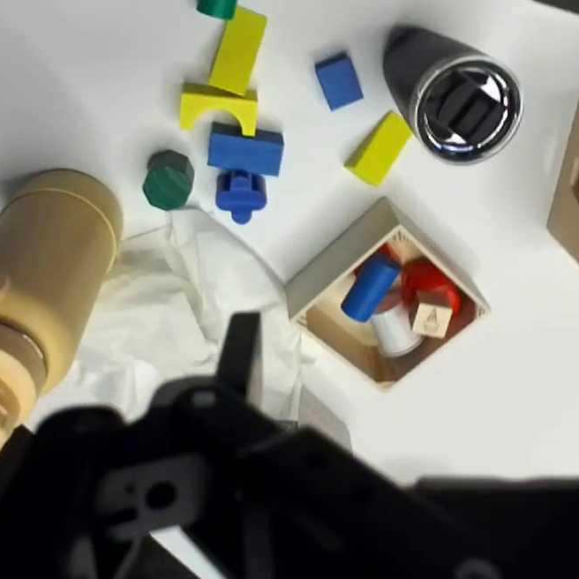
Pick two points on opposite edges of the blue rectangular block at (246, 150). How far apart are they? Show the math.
True size ≈ 6.0 cm
Endpoints: (209, 144), (282, 156)
Size in the image = sqrt((282 - 209)^2 + (156 - 144)^2) = 74 px
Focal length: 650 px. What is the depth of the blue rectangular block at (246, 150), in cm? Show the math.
Depth = focal length * true size / size in the image = 650 * 6.0 / 74 = 52.7 cm
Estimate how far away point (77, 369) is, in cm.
63.7
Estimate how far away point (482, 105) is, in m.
0.41
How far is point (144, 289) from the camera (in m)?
0.56
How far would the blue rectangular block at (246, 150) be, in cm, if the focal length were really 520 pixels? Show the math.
Depth = focal length * true size / size in the image = 520 * 6.0 / 74 = 42.2 cm
